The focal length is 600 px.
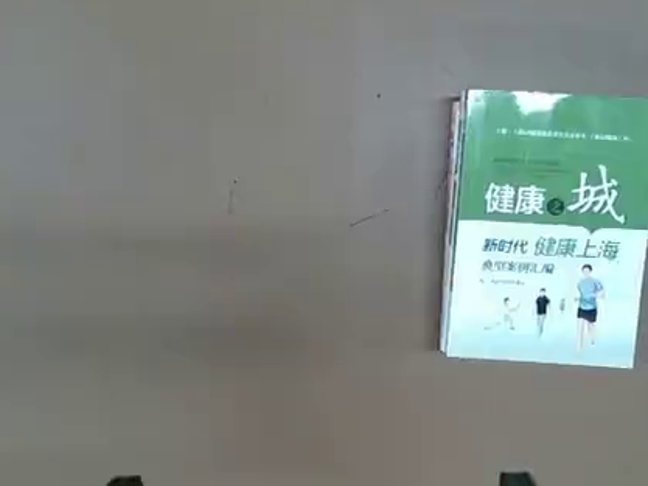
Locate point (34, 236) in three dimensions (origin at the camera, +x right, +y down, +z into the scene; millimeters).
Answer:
(-277, -5, 594)

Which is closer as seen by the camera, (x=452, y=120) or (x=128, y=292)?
(x=452, y=120)

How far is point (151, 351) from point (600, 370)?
446 mm

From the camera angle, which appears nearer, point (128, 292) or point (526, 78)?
point (526, 78)

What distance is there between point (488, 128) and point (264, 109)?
0.671 ft

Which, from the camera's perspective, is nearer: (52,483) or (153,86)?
(153,86)

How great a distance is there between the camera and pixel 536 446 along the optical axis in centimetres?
58.8

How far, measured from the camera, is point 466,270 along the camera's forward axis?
0.533 metres

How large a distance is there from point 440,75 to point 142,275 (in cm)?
34.1

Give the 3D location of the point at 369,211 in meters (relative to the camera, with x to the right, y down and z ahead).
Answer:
(0.043, -0.029, 0.572)

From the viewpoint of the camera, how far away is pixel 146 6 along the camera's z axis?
1.848 ft

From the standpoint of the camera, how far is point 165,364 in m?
0.602

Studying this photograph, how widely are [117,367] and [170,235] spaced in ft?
0.474

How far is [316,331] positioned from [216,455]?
0.166 m

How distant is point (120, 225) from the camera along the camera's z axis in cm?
58.8

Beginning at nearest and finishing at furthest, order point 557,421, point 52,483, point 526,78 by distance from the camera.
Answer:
point 526,78
point 557,421
point 52,483

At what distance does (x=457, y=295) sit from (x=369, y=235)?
10.2cm

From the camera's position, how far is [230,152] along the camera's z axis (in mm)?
574

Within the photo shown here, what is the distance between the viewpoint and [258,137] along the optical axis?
0.570 metres

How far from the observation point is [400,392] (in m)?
0.590

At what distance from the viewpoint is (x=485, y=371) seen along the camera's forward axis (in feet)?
1.912

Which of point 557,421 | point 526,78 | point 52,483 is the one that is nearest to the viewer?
point 526,78

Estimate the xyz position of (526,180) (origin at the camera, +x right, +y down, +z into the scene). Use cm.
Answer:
(17.7, -5.4, 52.0)
